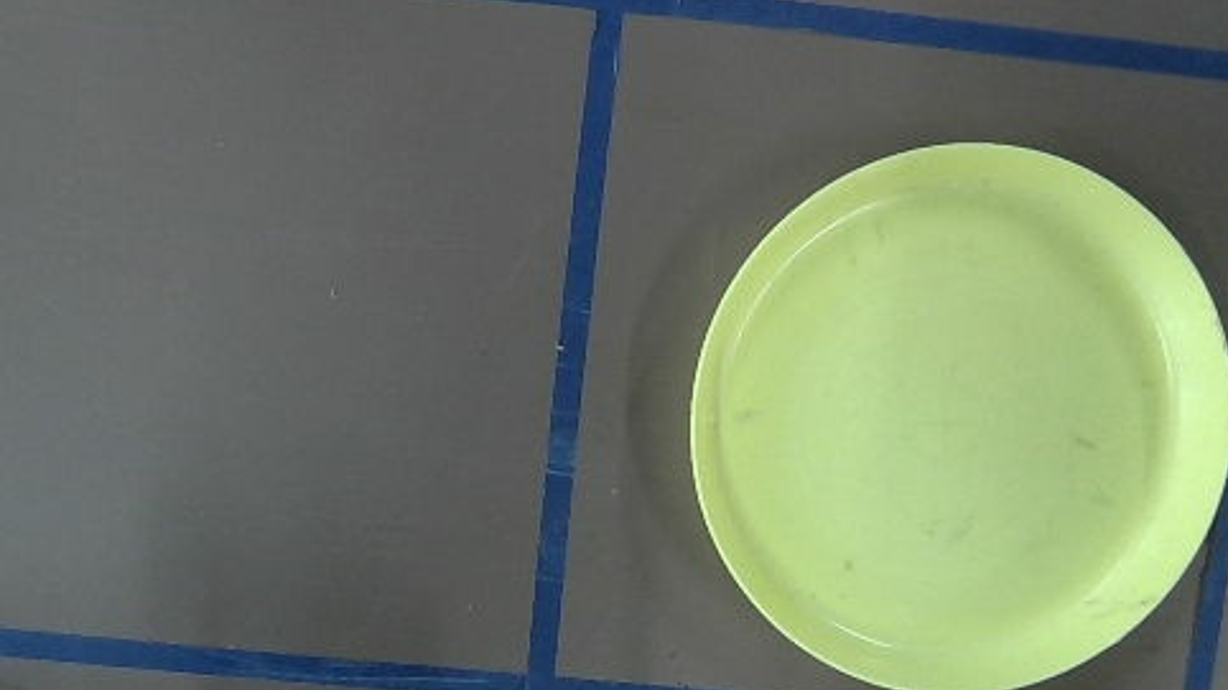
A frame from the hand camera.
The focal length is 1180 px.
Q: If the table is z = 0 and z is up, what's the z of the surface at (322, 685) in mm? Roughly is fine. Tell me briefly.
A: The surface at (322, 685) is 0mm above the table.
